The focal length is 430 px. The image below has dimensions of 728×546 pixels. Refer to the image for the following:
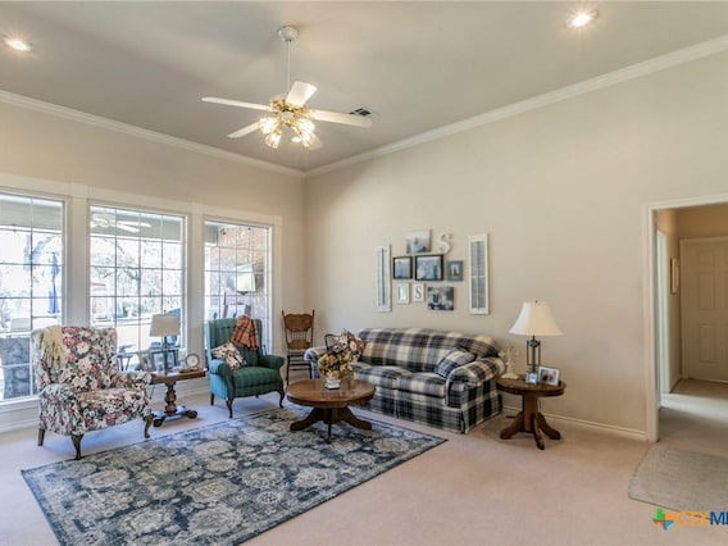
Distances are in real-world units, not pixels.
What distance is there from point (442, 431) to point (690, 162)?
3158 millimetres

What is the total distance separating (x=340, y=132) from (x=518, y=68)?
219 cm

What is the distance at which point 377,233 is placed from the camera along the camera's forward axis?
5.95 meters

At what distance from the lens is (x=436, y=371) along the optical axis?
179 inches

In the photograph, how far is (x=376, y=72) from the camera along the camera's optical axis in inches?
152

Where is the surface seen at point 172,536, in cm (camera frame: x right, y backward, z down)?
(-106, -234, 146)

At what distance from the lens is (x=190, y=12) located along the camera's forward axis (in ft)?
9.79

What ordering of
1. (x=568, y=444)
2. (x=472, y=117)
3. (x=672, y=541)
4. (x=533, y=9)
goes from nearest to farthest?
(x=672, y=541)
(x=533, y=9)
(x=568, y=444)
(x=472, y=117)

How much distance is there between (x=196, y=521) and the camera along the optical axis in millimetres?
2492

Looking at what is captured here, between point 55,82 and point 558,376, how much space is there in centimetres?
529

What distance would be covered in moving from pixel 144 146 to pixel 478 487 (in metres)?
5.07

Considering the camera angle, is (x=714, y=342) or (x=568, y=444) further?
(x=714, y=342)

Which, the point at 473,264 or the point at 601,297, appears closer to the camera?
the point at 601,297

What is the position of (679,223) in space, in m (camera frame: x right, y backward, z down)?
(4.79, -6.67, -0.75)

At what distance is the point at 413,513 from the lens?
261cm

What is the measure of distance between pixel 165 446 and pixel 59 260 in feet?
8.02

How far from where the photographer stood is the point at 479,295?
491cm

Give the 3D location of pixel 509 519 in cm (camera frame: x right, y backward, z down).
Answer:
(85, -255, 145)

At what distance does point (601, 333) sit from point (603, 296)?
1.15 ft

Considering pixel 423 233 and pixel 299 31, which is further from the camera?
pixel 423 233

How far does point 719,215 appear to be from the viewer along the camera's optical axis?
6.36 meters

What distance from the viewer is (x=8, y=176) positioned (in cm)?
415

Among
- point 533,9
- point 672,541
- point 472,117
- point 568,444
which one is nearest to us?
point 672,541
